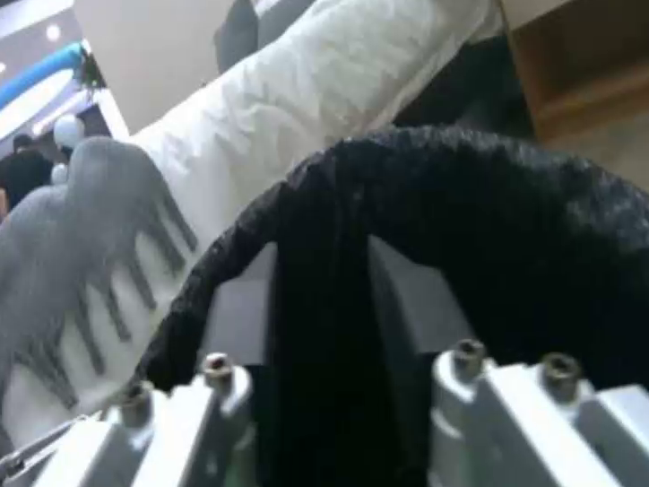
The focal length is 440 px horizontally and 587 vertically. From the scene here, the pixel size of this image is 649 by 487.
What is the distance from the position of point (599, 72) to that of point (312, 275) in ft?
4.761

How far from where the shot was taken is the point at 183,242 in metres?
0.699

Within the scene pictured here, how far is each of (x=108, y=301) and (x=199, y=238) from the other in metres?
0.156

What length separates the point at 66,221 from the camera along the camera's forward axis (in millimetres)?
621

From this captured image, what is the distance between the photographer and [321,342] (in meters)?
0.240

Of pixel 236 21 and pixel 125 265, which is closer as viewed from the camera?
pixel 125 265

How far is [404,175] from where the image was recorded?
0.676ft

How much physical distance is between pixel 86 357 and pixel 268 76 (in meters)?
0.509

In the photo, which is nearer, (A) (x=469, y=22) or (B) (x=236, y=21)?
(A) (x=469, y=22)

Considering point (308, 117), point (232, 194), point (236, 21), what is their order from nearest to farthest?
point (232, 194)
point (308, 117)
point (236, 21)

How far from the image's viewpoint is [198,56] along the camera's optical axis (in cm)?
292.4

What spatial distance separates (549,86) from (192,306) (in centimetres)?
147.3

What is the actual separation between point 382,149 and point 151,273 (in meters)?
0.553

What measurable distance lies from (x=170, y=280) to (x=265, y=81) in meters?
0.361

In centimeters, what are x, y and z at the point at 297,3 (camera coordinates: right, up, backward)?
(-11.1, 72.0, -173.3)

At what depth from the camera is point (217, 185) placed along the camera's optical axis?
0.752m

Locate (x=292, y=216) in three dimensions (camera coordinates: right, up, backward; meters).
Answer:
(-0.017, 0.011, -0.232)

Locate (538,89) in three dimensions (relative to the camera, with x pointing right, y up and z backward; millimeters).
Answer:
(651, 355, -1384)

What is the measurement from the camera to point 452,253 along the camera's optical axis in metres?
0.205

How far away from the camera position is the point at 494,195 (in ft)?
0.609

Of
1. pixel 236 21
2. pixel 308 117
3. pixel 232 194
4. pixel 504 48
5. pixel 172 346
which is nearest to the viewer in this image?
pixel 172 346

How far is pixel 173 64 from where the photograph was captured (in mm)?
3133
